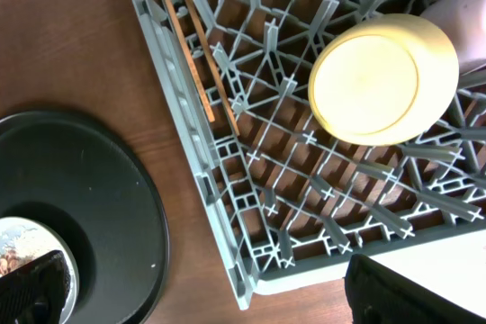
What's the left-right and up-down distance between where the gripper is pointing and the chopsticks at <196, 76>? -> To point right at the chopsticks at <196, 76>, I need to shift 1.2 cm left and 2.0 cm up.
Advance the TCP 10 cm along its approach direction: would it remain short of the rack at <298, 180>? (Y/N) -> Y
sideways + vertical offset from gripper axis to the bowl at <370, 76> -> To center the bowl at <370, 76> on the tool axis, the gripper moves 13.4 cm right and 3.5 cm up.
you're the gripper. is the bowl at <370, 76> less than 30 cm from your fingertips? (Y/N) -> Y
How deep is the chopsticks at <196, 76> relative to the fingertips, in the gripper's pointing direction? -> The gripper's remaining advance to be level with the chopsticks at <196, 76> is 28.3 cm.
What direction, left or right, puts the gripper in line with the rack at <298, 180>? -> In the photo, the rack at <298, 180> is found to the right of the gripper.
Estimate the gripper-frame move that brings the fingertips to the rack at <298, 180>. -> The TCP reaches the rack at <298, 180> after a tool-frame translation of 11.1 cm right, 9.8 cm down and 24.3 cm forward.
